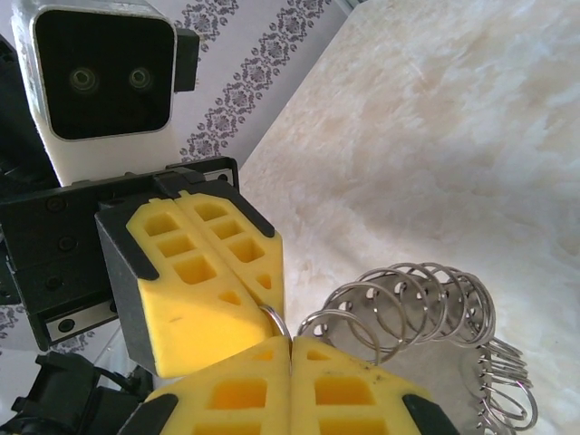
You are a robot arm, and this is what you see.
Question: how about the surface at (576, 248), is it farther than 400 millimeters from the camera
Answer: no

Question: Tell me if the surface at (333, 382) is nearer to the camera than 30 millimeters.
Answer: no

Question: How far does the surface at (369, 249) lie from the point of view of this shot? (Unit: mm)
Answer: 320

Question: Can you measure the surface at (227, 353) to the surface at (333, 382)? (Unit: mm)
Answer: 41

Question: What's the depth to the surface at (342, 83)? (Unit: mm)
Answer: 551

Question: What's the range from the camera to the surface at (227, 353)? (Unit: mm)
Answer: 102

Question: how far is it the surface at (369, 249) to the surface at (342, 83)
(Unit: mm)
Answer: 332

